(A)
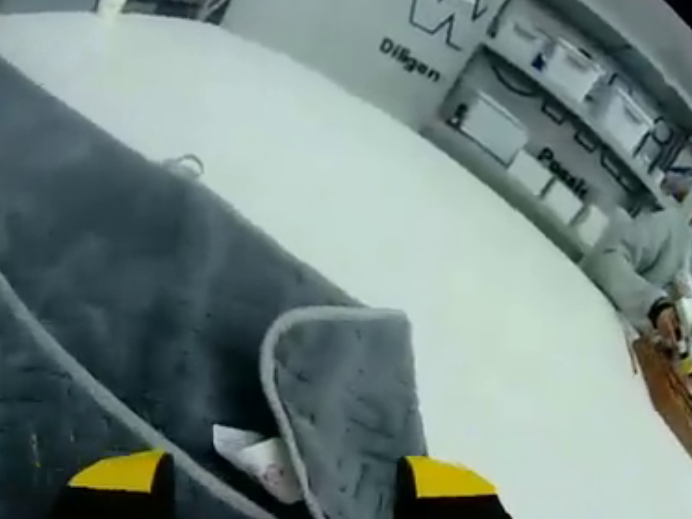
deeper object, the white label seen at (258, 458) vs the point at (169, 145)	point at (169, 145)
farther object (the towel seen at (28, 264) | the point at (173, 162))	point at (173, 162)
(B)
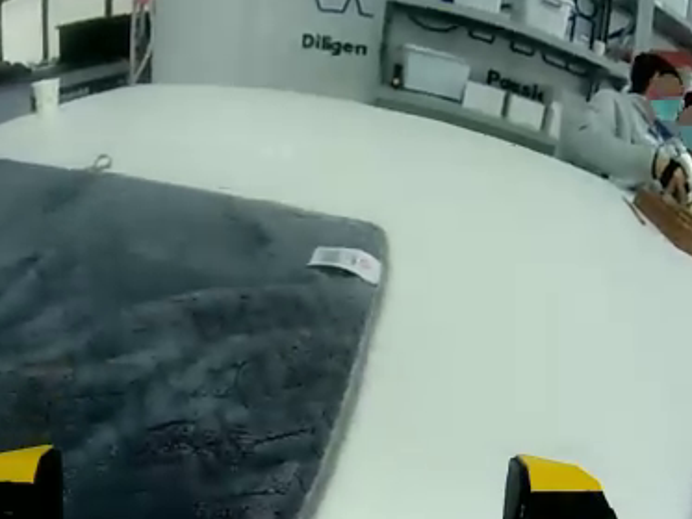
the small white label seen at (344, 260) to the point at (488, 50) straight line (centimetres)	265.0
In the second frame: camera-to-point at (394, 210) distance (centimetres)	41.2
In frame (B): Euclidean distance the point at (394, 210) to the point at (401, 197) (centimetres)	4.7
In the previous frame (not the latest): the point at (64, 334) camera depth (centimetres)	14.4
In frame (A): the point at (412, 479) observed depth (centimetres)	9.0
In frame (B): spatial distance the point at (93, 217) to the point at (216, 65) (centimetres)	270.6
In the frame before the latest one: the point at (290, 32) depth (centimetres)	244.2
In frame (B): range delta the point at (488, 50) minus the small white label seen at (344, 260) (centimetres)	199.3
